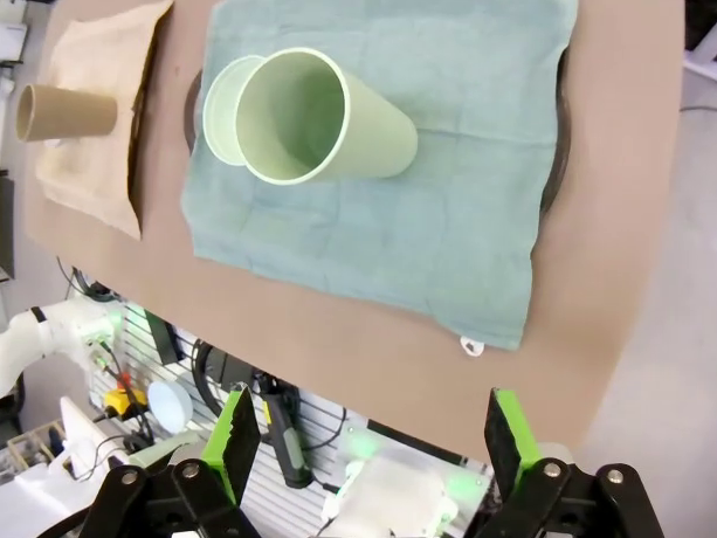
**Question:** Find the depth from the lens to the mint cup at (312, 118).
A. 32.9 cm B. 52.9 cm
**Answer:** A.

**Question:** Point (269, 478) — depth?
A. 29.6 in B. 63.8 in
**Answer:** A.

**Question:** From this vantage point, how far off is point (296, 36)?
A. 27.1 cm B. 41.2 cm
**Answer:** B.

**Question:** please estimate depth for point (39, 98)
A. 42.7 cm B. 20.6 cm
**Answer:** A.

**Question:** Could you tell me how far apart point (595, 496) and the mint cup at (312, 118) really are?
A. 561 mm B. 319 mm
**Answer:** B.

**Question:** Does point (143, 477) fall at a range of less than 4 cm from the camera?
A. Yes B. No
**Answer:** B.

